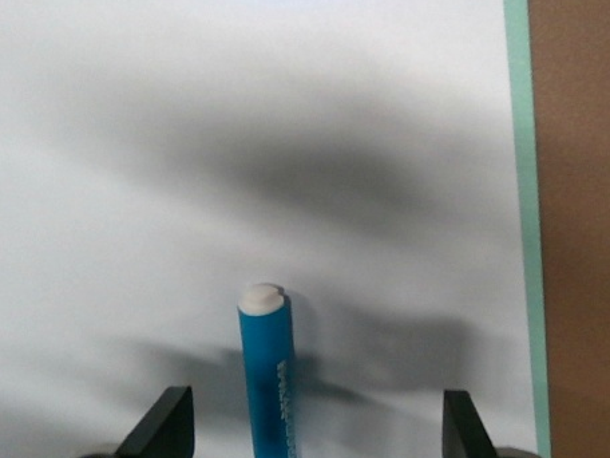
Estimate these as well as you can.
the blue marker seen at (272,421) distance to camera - 181 mm.
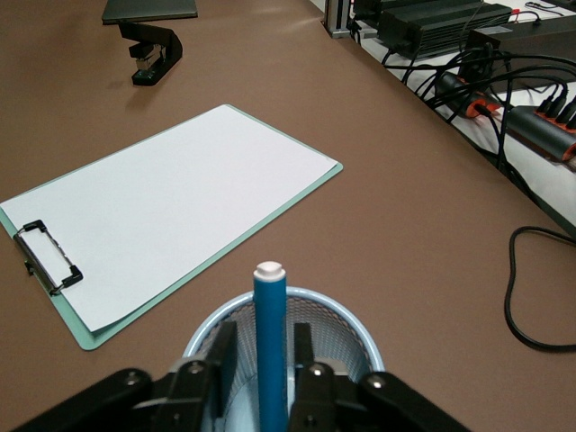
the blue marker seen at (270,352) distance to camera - 134 mm.
